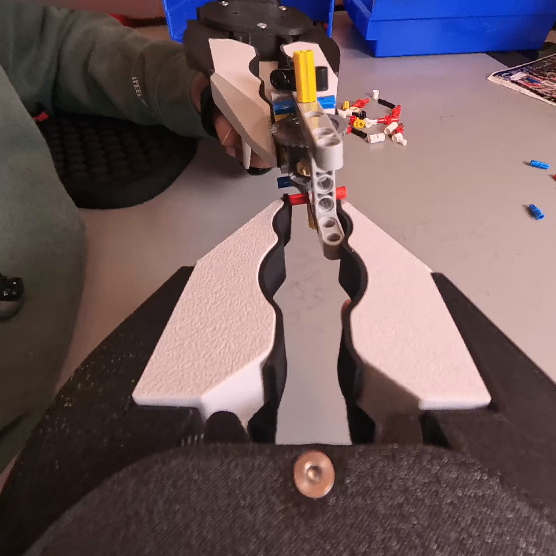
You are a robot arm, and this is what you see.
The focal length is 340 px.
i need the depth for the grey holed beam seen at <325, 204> 4.6 inches.
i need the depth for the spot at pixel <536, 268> 8.7 inches.
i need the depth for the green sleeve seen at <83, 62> 12.1 inches.
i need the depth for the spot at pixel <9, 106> 9.4 inches.
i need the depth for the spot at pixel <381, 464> 2.1 inches.
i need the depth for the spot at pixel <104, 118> 13.8 inches.
